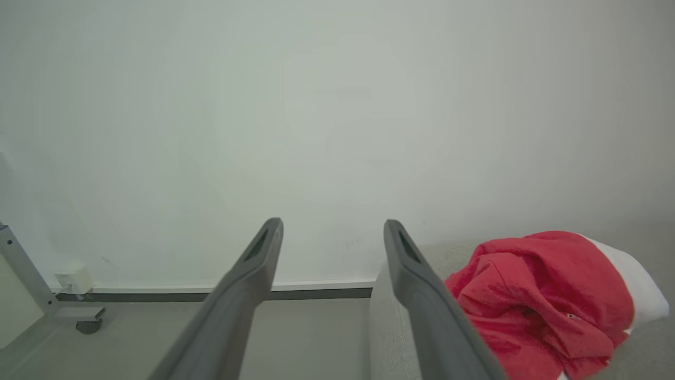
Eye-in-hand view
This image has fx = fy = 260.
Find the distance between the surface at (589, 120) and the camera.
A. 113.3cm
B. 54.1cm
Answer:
B
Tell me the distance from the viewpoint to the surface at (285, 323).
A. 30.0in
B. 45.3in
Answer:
A
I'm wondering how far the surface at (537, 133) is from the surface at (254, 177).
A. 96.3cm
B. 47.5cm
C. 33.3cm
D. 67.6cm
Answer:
D
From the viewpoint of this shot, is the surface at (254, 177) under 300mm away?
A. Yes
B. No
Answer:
B
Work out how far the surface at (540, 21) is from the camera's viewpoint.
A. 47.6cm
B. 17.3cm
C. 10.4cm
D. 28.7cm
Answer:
A
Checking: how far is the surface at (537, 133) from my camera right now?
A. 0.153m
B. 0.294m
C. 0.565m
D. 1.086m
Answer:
C
